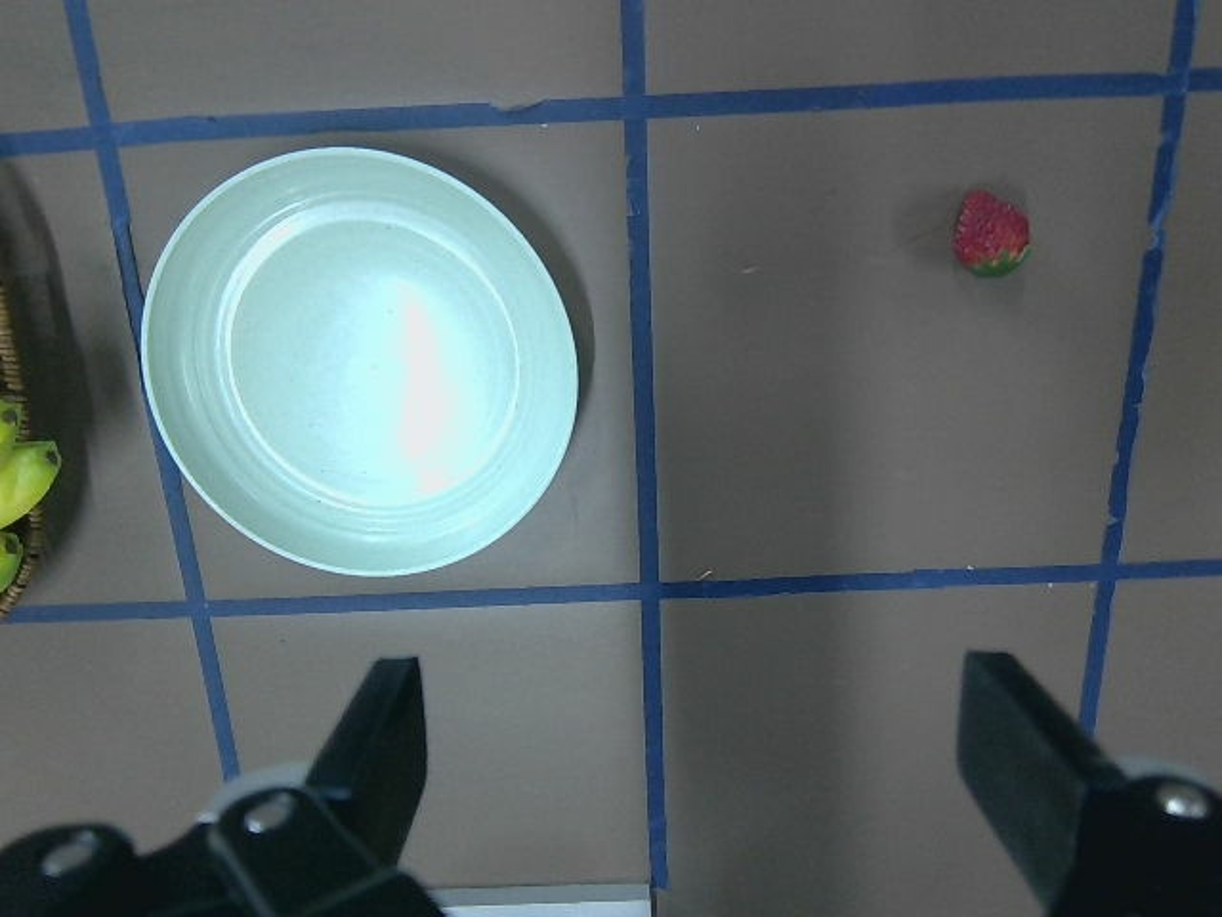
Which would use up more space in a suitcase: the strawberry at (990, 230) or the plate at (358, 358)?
The plate

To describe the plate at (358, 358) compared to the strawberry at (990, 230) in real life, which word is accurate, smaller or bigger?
Bigger

